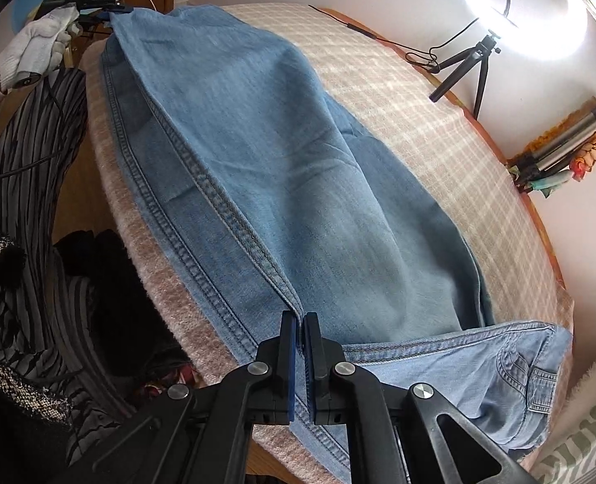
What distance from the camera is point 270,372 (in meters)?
0.074

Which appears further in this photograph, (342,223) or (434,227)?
(434,227)

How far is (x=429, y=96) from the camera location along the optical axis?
13.57 inches

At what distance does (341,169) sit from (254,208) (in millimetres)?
73

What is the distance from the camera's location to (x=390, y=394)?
67 mm

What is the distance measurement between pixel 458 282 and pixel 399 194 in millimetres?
103

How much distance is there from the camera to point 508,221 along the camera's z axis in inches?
11.89

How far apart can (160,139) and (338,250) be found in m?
0.159

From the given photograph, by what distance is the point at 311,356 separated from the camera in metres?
0.085

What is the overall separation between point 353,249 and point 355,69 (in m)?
0.298

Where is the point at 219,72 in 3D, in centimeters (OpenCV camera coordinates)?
(-7.7, -16.9, 20.4)

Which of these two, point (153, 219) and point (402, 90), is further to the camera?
point (402, 90)

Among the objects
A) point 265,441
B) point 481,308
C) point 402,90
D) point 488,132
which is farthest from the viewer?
point 488,132

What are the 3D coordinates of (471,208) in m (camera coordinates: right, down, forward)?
(0.224, -0.044, 0.273)

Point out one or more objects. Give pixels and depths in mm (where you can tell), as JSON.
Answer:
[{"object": "lit ring light", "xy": [532, 11]}, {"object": "jeans", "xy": [292, 164], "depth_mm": 194}, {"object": "checked cloth", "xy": [437, 122], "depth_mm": 317}]

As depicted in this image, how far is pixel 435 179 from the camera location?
0.267 meters

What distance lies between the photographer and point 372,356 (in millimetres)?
140

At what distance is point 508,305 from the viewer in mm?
246
